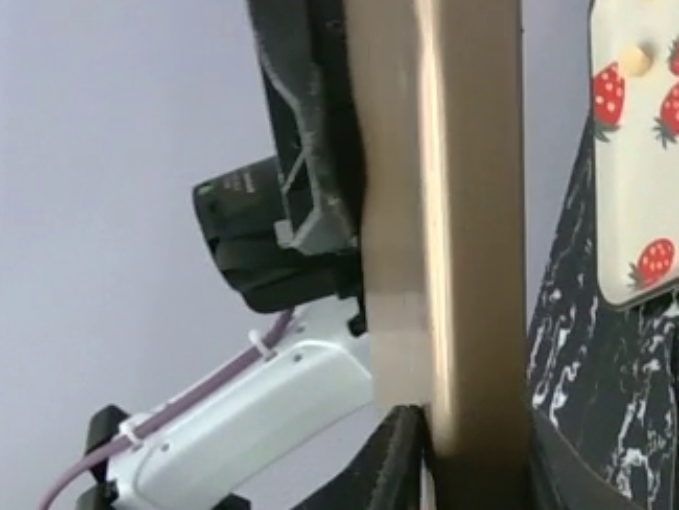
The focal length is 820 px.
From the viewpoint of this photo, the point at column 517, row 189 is 0.105 m away.
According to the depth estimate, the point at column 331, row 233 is 0.269 m from the camera.
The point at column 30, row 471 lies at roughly 0.872 m from the camera.
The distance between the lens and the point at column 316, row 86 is 0.265 m.
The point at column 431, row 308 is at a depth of 0.112 m.
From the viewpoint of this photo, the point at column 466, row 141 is 0.104 m away.
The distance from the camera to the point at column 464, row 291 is 0.108 m.
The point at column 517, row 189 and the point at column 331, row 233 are 0.165 m apart.
